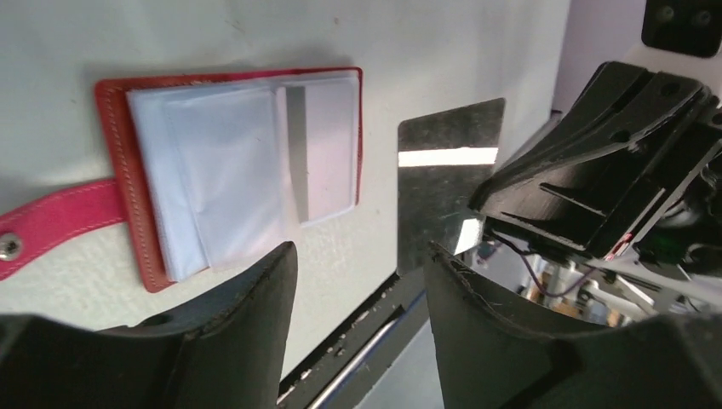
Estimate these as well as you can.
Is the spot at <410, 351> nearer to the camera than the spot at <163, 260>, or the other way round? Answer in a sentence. That's the spot at <163, 260>.
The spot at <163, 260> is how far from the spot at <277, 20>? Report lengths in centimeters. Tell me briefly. Roughly 14.0 cm in a straight line.
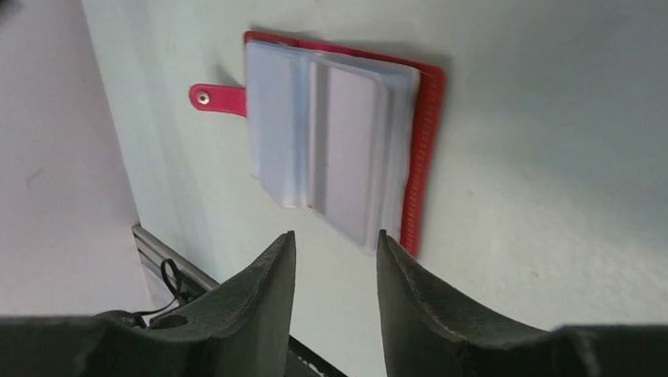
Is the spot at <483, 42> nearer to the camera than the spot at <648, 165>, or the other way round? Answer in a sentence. That's the spot at <648, 165>.
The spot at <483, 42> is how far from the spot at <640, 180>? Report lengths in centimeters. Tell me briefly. Roughly 7.3 cm in a straight line.
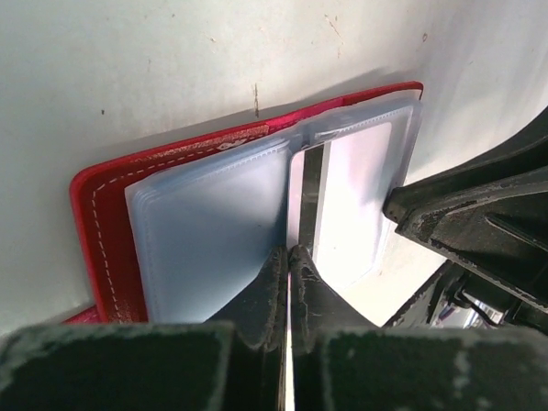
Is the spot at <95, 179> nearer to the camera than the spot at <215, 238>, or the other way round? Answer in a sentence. That's the spot at <95, 179>.
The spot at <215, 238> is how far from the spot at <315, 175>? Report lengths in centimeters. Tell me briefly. Roughly 4.2 cm in a straight line.
